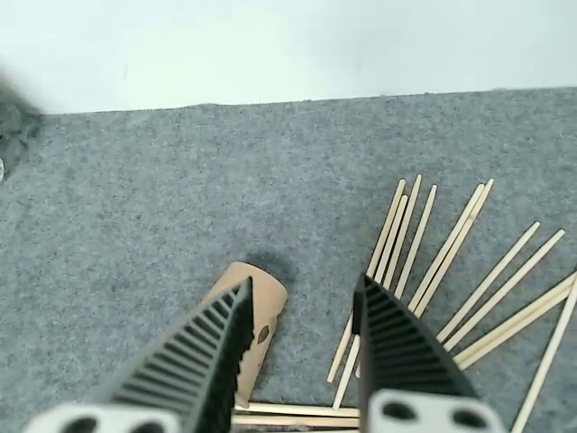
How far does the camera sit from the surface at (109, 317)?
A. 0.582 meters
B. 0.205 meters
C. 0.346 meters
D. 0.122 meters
C. 0.346 meters
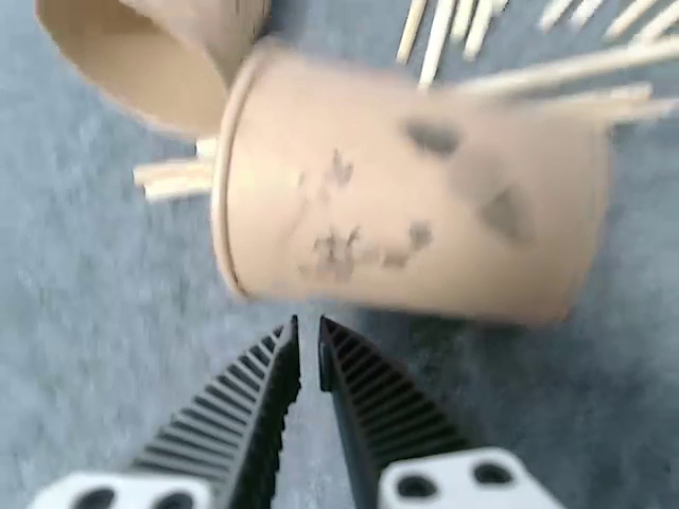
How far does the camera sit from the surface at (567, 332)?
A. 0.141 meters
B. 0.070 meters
A. 0.141 meters
